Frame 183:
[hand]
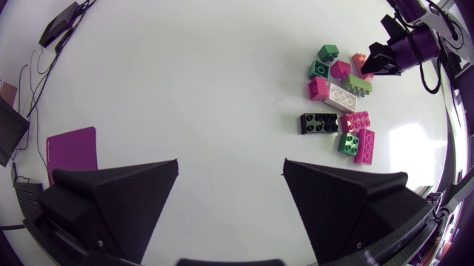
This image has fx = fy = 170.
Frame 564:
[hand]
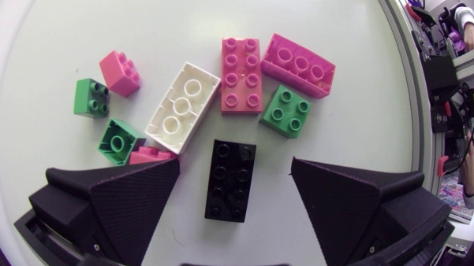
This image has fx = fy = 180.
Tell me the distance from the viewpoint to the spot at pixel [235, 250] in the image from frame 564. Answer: 144 mm.
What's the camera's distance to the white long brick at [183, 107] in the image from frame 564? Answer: 128 mm.
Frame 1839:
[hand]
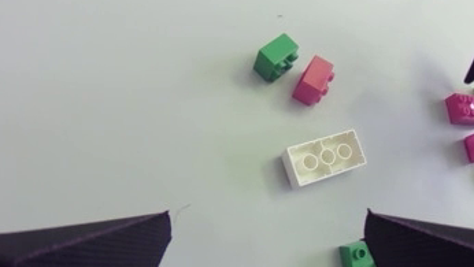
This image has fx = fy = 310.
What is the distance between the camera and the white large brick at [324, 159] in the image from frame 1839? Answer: 249 mm.
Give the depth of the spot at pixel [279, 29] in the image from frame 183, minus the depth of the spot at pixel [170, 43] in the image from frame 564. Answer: 147 mm.
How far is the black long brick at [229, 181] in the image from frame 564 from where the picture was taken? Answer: 127 mm.
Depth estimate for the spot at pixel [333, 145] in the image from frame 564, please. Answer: 155 mm.
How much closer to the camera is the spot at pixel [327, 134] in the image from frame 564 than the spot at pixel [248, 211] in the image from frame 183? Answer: 72 mm.
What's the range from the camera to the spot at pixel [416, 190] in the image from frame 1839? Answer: 262 mm.
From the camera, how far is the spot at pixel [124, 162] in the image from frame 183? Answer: 244 mm.
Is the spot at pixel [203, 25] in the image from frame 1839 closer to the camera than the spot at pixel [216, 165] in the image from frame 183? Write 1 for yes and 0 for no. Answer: 0
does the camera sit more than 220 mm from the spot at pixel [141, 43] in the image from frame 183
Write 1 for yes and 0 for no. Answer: 1
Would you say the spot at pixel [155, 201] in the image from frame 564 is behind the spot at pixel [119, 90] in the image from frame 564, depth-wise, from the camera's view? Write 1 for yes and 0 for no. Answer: 0
